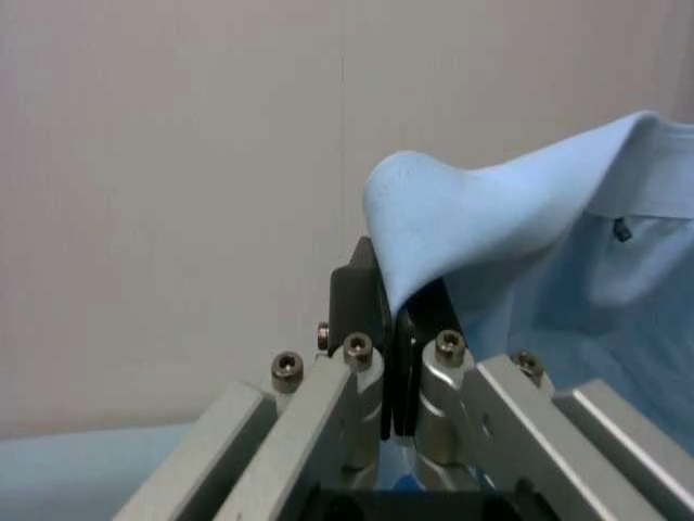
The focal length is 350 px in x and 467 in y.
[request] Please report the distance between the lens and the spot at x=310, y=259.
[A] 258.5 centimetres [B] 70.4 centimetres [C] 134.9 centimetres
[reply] [B] 70.4 centimetres
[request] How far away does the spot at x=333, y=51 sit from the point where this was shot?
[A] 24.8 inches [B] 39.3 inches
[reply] [A] 24.8 inches
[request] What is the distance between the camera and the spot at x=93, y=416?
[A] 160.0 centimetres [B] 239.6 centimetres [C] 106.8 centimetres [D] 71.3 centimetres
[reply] [D] 71.3 centimetres
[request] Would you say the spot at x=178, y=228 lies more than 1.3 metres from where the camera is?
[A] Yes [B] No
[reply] [B] No
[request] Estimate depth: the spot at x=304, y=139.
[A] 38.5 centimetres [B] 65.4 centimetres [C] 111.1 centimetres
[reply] [B] 65.4 centimetres
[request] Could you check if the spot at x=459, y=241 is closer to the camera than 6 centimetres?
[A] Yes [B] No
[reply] [B] No
